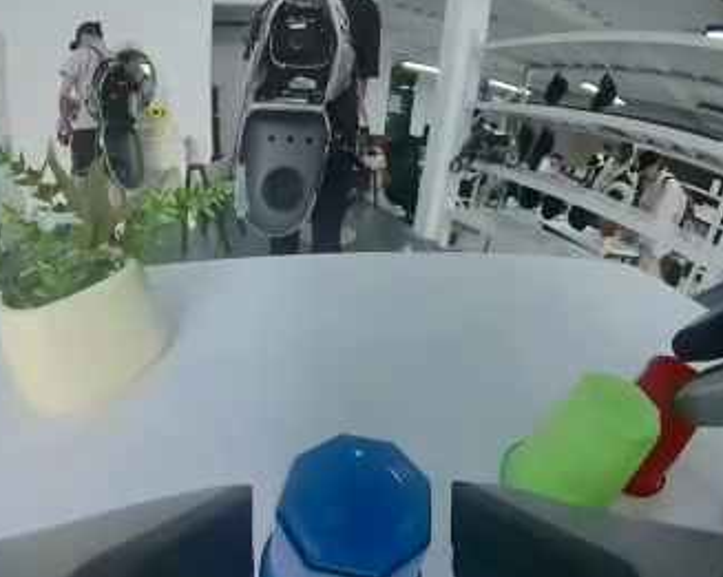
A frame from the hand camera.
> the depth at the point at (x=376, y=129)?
562.2cm
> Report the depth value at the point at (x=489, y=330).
33.1cm
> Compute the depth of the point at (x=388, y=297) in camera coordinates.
36.8cm
